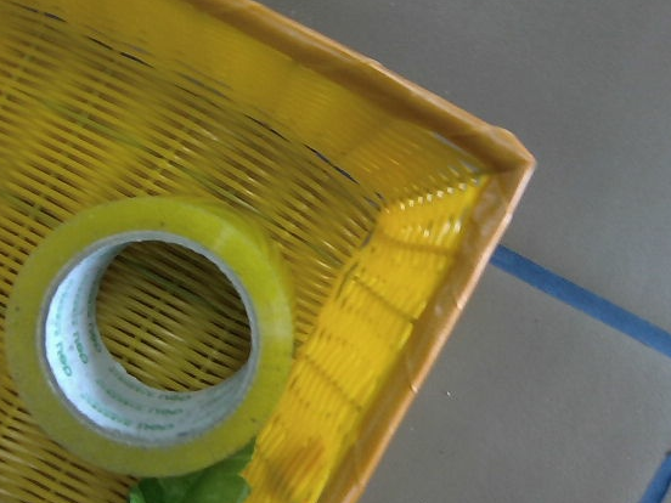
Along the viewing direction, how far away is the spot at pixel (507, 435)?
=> About 27 centimeters.
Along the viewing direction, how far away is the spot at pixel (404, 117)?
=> About 20 centimeters.
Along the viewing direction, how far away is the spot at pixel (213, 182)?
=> About 26 centimeters.
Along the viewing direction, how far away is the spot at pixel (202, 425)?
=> About 22 centimeters.
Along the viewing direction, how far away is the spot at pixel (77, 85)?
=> About 25 centimeters.
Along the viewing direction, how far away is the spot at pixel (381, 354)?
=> About 22 centimeters.
